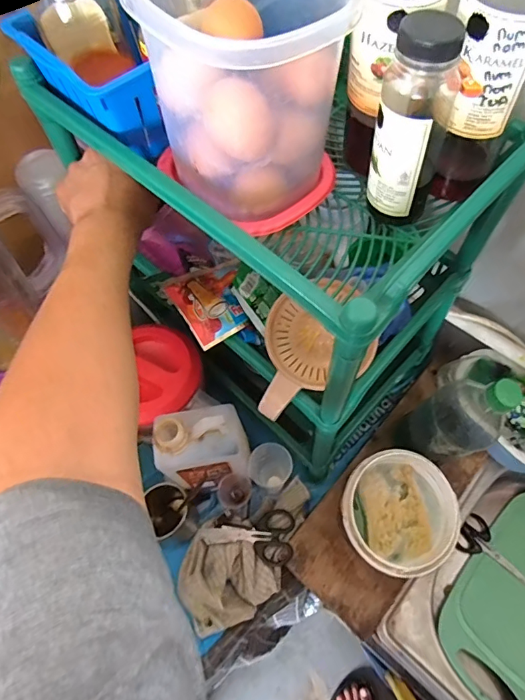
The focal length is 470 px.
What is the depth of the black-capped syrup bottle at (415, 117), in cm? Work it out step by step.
Opposite edges: (442, 10), (382, 218)
True span ≈ 15.8 cm
Apparent span = √((442 - 382)² + (218 - 10)²) = 216 px
Depth = focal length × true span / apparent span = 470 × 15.8 / 216 = 34.4 cm
